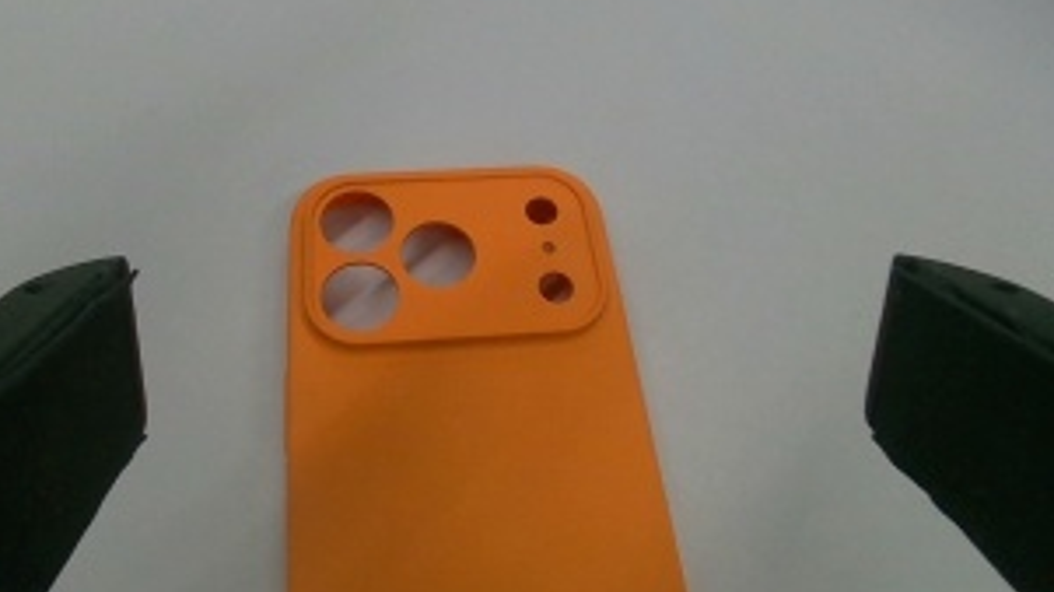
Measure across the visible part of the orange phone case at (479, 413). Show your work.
True span ≈ 7.5 cm
Edges: (288, 413), (642, 413)
Span in the image = 642 − 288 = 354 px
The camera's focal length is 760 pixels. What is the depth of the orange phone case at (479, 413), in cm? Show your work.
Distance = focal length × true span ÷ span in the image = 760 × 7.5 ÷ 354 = 16.1 cm
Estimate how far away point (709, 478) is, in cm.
16.4
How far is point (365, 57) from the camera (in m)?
0.221
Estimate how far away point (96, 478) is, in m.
0.081
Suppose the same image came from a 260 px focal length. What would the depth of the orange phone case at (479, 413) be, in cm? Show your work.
Distance = focal length × true span ÷ span in the image = 260 × 7.5 ÷ 354 = 5.5 cm
